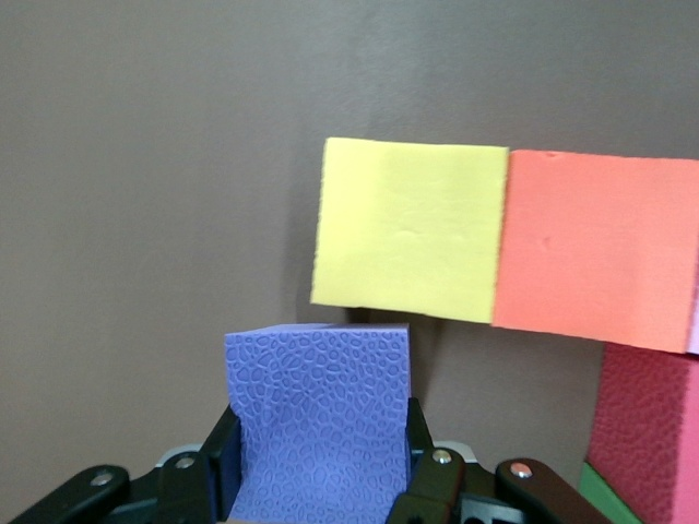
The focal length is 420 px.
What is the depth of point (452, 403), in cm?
20.0
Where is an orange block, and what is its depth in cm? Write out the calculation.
Pixel: (601, 231)
Endpoints: (590, 337), (610, 156)
Apparent size = √((610 − 590)² + (337 − 156)²) = 182 px
Actual size ≈ 5.9 cm
Depth = focal length × actual size / apparent size = 420 × 5.9 / 182 = 13.6 cm
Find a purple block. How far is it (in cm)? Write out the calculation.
Pixel: (319, 392)
Endpoints: (241, 424), (404, 424)
Apparent size = 404 − 241 = 163 px
Actual size ≈ 5.1 cm
Depth = focal length × actual size / apparent size = 420 × 5.1 / 163 = 13.1 cm
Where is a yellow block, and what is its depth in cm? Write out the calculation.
Pixel: (411, 215)
Endpoints: (319, 218), (499, 235)
Apparent size = √((499 − 319)² + (235 − 218)²) = 181 px
Actual size ≈ 6.1 cm
Depth = focal length × actual size / apparent size = 420 × 6.1 / 181 = 14.2 cm
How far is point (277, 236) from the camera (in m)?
0.216
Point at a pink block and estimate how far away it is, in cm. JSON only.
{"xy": [644, 444], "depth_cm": 15.2}
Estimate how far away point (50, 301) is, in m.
0.237
